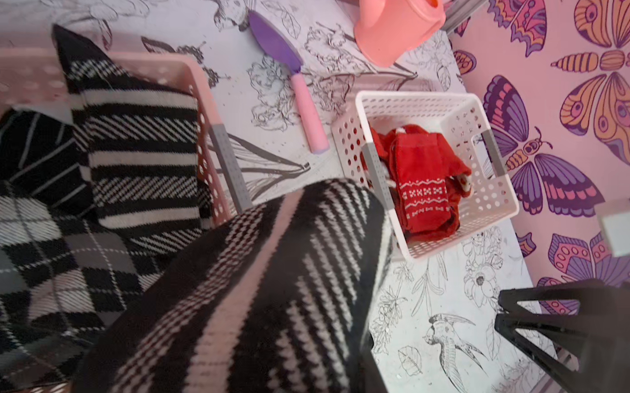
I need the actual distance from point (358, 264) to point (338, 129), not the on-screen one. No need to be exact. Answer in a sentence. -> The Euclidean distance from point (358, 264) to point (338, 129) measures 36 cm.
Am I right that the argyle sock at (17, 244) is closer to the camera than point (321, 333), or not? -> No
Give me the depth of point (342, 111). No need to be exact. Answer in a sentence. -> The camera sees point (342, 111) at a depth of 47 cm.
